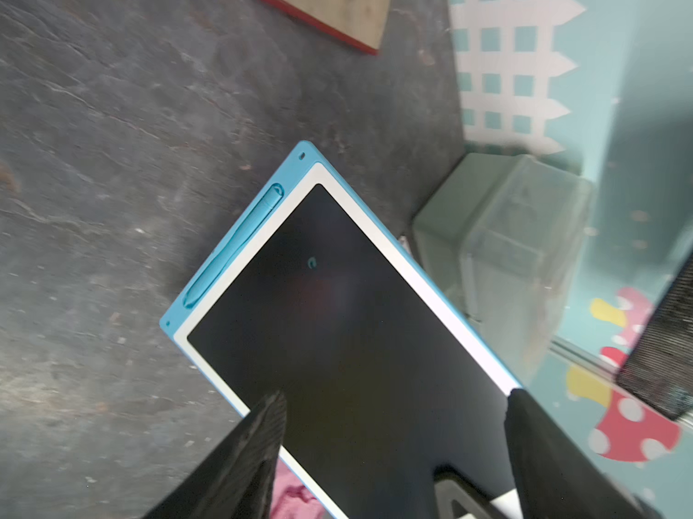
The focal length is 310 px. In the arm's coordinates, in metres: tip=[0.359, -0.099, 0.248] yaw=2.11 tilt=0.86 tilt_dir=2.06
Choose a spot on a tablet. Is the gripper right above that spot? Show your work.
Tablet: pixel (308, 310)
Where the gripper would land: (152, 203)
Offset right in the picture: about 0.043 m
Offset up in the picture: about -0.057 m
Picture right, in the arm's axes = (cos(yaw), sin(yaw)) = (cos(2.11), sin(2.11)) = (-0.513, 0.858)
Picture up, in the arm's axes = (-sin(yaw), cos(yaw)) = (-0.858, -0.513)
Move = offset right * picture right + offset up * picture up = 0.043 * (-0.513, 0.858) + (-0.057) * (-0.858, -0.513) = (0.027, 0.066) m
Target = tip + move = (0.359, -0.099) + (0.027, 0.066) = (0.386, -0.033) m
Distance to move = sqrt(0.027^2 + 0.066^2) = 0.071 m
Lined up (within 0.02 m)? 0.071 >= 0.02, so no
